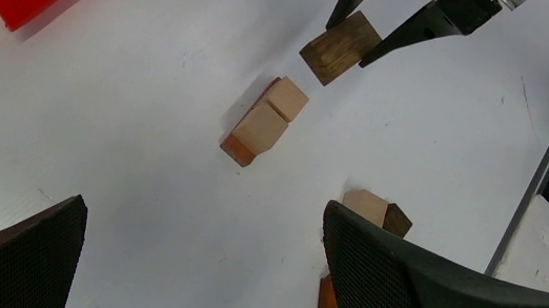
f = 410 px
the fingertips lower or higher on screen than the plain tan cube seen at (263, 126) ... lower
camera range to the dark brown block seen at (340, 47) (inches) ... 10.9
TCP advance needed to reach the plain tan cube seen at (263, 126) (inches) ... 6.2
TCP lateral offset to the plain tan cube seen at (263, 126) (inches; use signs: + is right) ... 1.6
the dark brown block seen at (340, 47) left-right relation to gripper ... right
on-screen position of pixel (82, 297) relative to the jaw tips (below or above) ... below
